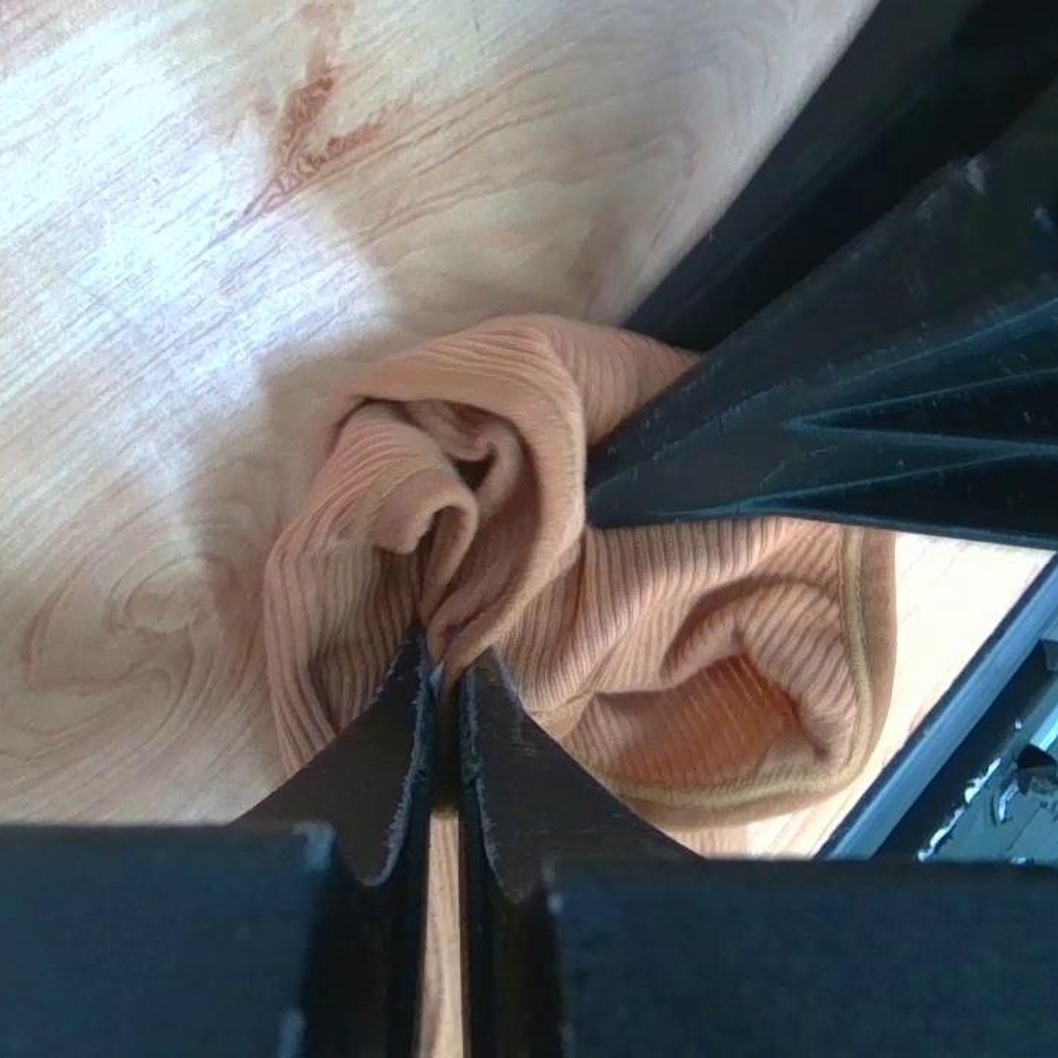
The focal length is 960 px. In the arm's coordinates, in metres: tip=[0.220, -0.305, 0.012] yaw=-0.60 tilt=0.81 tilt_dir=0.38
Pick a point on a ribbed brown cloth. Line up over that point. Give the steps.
Ribbed brown cloth: pixel (647, 638)
Going straight down, the gripper lands at: (424, 645)
Error right in the picture ≈ 0.028 m
Error up in the picture ≈ 0.003 m
Picture right, in the arm's axes = (cos(yaw), sin(yaw)) = (cos(-0.60), sin(-0.60)) = (0.825, -0.565)
Picture up, in the arm's axes = (-sin(yaw), cos(yaw)) = (0.565, 0.825)
Move = error right * picture right + error up * picture up = 0.028 * (0.825, -0.565) + 0.003 * (0.565, 0.825) = (0.025, -0.013) m
Target = tip + move = (0.220, -0.305) + (0.025, -0.013) = (0.245, -0.318) m
Length of the move = sqrt(0.025^2 + (-0.013)^2) = 0.028 m
Lined up before the move (within 0.02 m)? 0.028 >= 0.02, so no
